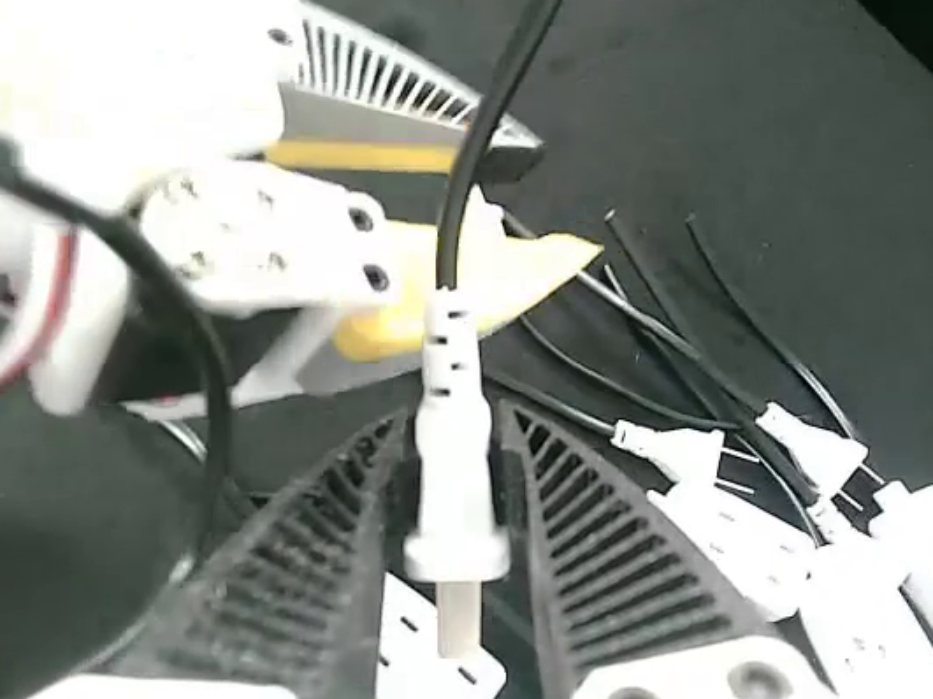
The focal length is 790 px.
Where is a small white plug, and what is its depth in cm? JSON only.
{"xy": [455, 550], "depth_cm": 11.6}
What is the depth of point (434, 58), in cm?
34.4
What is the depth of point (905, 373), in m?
0.333
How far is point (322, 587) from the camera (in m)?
0.092
